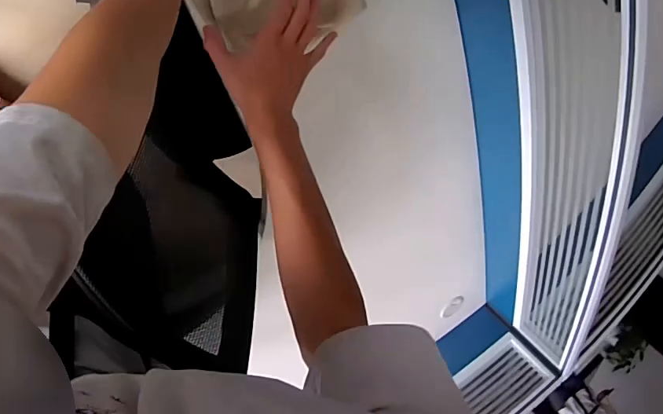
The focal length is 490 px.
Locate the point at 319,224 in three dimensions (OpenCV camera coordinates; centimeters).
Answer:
(-1.3, 1.9, 52.7)

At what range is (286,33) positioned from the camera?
543 mm

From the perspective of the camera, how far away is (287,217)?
0.523m

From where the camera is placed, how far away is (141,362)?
1.948ft

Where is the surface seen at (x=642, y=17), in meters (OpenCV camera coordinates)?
(0.380, -0.187, 0.457)

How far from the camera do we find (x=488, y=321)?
136.6cm

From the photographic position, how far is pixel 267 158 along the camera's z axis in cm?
52.3

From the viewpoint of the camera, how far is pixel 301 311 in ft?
1.698

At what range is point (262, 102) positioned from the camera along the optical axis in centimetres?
52.9

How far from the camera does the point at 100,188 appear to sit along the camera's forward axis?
0.221m

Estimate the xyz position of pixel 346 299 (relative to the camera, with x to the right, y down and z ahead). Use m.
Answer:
(0.018, 0.100, 0.517)

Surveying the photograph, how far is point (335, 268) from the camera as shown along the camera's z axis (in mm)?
519
